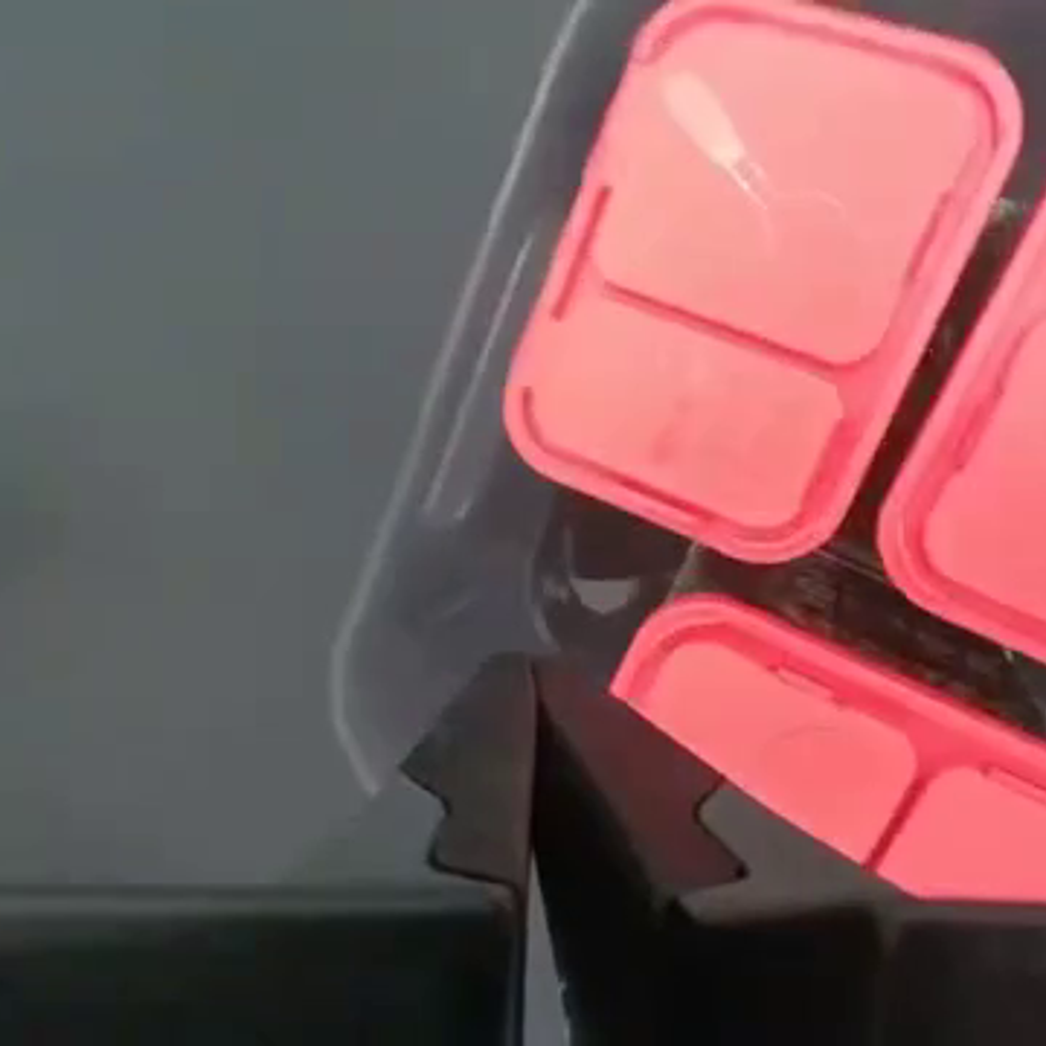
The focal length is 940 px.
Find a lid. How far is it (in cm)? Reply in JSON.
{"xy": [774, 228], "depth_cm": 11.6}
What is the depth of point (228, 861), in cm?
26.7
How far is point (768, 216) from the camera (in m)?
0.12
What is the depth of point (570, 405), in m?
0.13
